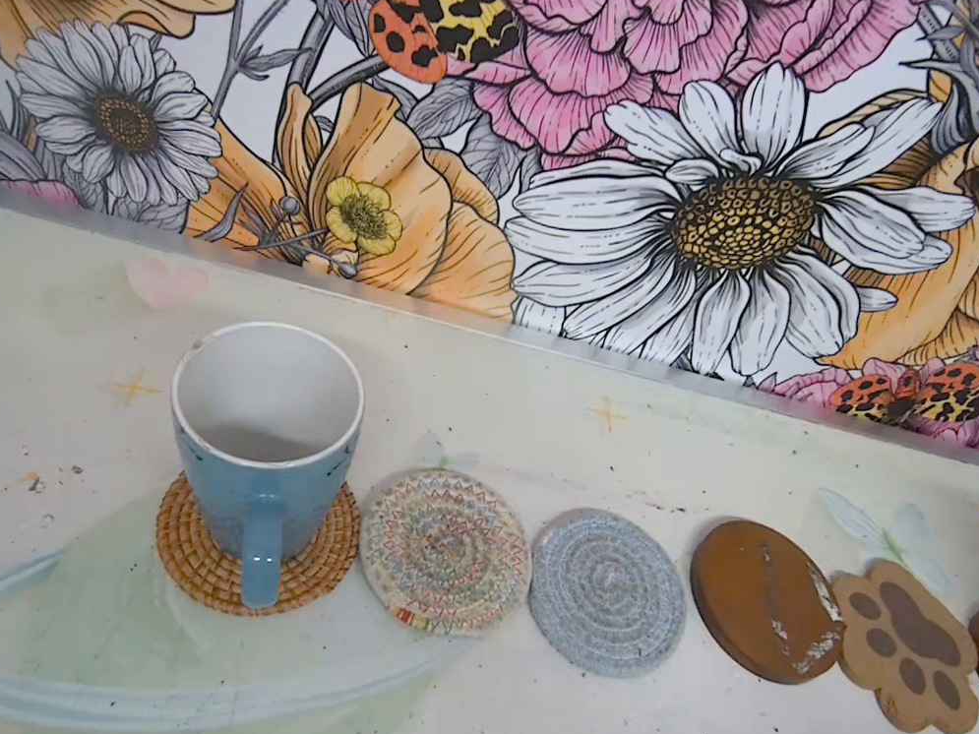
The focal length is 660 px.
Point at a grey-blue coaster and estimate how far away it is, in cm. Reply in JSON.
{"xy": [604, 592], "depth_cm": 41.9}
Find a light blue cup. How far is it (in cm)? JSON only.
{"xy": [270, 392], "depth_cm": 33.9}
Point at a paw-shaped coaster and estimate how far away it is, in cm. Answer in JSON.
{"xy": [905, 642], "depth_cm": 47.2}
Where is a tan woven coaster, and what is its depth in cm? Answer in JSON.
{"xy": [204, 568], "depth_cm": 35.2}
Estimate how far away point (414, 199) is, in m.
0.500
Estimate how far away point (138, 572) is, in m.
0.345
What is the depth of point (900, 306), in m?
0.565
